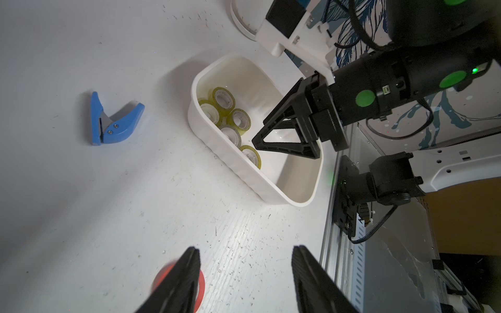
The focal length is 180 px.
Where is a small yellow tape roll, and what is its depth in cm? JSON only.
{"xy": [221, 97], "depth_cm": 31.6}
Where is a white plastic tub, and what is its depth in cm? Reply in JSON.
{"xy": [284, 183], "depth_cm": 34.6}
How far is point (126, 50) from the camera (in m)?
0.264
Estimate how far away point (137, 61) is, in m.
0.267
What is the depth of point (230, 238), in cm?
25.5
